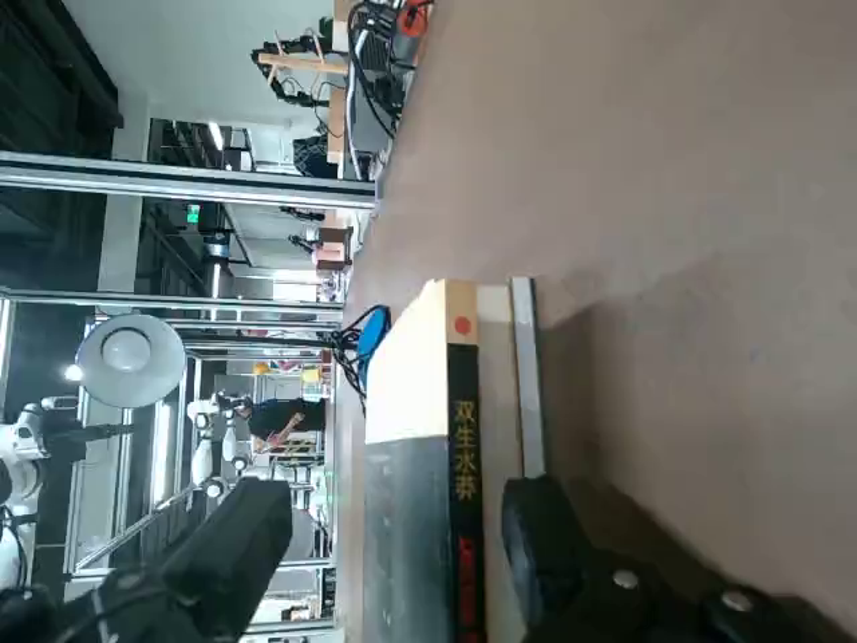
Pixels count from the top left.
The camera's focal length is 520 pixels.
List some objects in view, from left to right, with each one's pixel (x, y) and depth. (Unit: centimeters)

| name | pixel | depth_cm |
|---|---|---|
| round white lamp | [127, 361] | 60.8 |
| green exit sign | [193, 213] | 582.0 |
| blue plastic object | [378, 324] | 70.0 |

